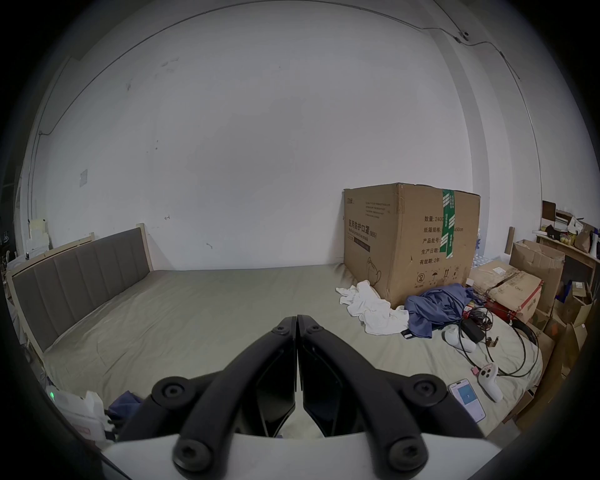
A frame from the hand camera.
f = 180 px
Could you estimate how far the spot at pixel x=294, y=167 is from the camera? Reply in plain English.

Estimated at 1056 millimetres.

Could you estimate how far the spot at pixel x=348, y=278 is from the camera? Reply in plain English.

Estimated at 949 millimetres.

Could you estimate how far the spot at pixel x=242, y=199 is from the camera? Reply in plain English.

Estimated at 1079 millimetres.

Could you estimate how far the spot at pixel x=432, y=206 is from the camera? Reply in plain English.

Estimated at 529 millimetres.

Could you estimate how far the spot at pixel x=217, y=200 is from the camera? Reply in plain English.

Estimated at 1066 millimetres.

